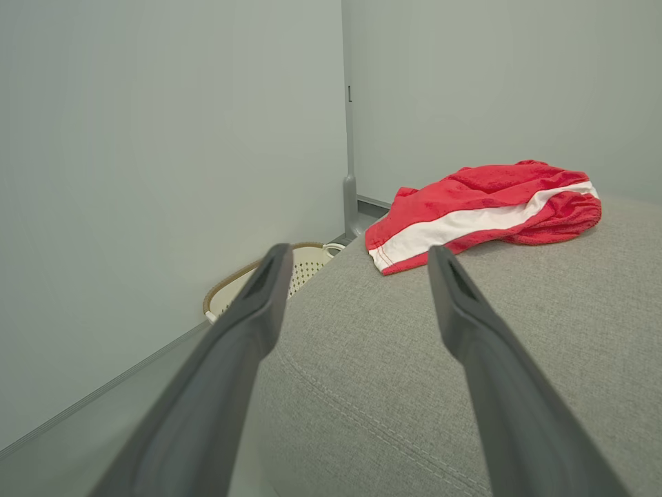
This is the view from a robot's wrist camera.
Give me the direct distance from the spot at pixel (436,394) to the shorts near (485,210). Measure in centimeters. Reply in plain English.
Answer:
The actual distance between the spot at pixel (436,394) and the shorts near (485,210) is close to 22.6 cm.
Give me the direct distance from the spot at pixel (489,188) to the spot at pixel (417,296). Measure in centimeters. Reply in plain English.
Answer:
The actual distance between the spot at pixel (489,188) and the spot at pixel (417,296) is close to 20.6 cm.
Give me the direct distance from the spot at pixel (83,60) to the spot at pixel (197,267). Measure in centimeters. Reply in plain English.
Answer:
The actual distance between the spot at pixel (83,60) and the spot at pixel (197,267) is close to 36.3 cm.
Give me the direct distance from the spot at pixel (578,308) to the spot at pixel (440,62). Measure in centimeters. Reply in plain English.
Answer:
The actual distance between the spot at pixel (578,308) and the spot at pixel (440,62) is close to 73.1 cm.
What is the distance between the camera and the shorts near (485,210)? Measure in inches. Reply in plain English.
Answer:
The camera is separated from the shorts near (485,210) by 15.0 in.
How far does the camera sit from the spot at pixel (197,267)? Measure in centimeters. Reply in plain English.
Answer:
Seen from the camera, the spot at pixel (197,267) lies at a depth of 64.7 cm.
